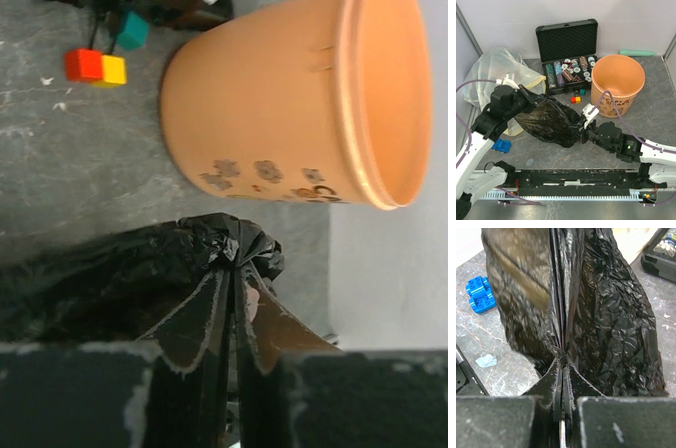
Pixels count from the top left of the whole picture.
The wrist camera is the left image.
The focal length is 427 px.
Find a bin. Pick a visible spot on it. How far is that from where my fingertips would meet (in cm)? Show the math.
Where the fingertips would meet: pixel (231, 266), depth ≈ 14.9 cm
Bin: pixel (286, 103), depth ≈ 37.3 cm
Ahead = object depth - fingertip depth = 37.3 - 14.9 = 22.4 cm
Right of the fingertips ≈ 4.5 cm
Down from the fingertips ≈ -11.4 cm
Straight-line distance = sqrt(ahead^2 + right^2 + down^2) = sqrt(22.4^2 + 4.5^2 + (-11.4)^2) = 25.5 cm
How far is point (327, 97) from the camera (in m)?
0.346
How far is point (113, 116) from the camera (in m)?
0.442
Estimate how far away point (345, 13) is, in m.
0.338
